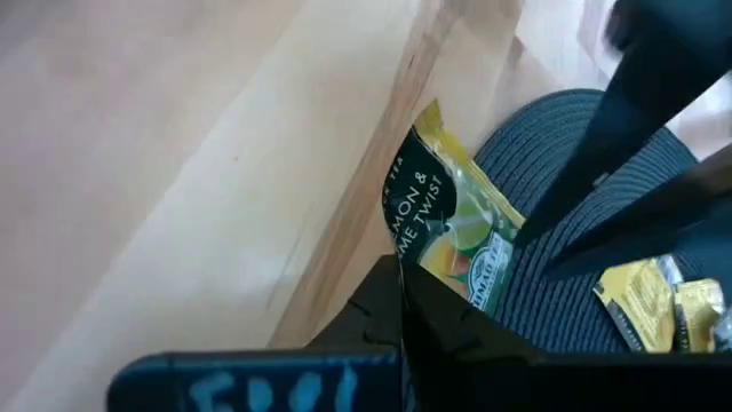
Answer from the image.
camera-nearest of the spot at pixel [189, 49] and the green-yellow tea packet at [452, 235]: the spot at pixel [189, 49]
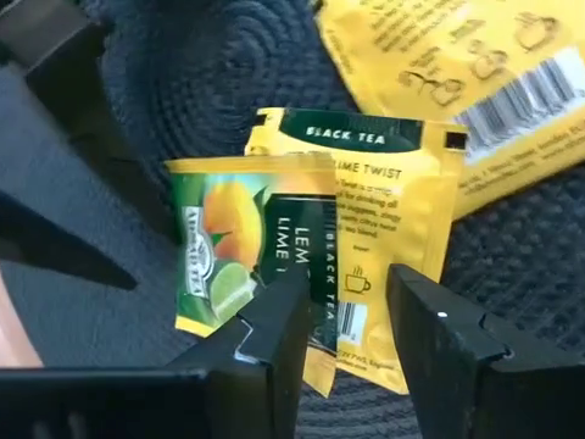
camera-nearest of the spot at pixel [195, 237] and the spot at pixel [449, 66]: the spot at pixel [449, 66]
